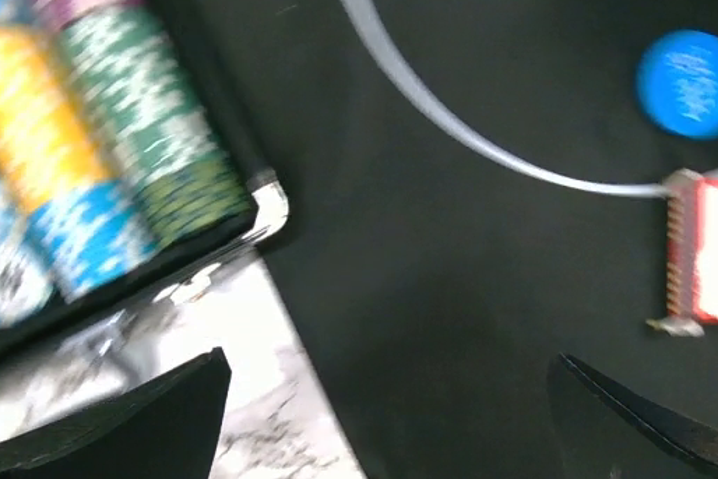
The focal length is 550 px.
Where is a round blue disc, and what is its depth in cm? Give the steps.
Location: (693, 81)
Endpoints: (678, 134), (712, 35)
Apparent span = √((712 - 678)² + (134 - 35)²) = 105 px
Real span ≈ 5.1 cm
Depth = focal length · real span / apparent span = 550 · 5.1 / 105 = 26.7 cm
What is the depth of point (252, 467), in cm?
26.9
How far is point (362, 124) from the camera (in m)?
0.263
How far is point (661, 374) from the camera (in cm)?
27.8
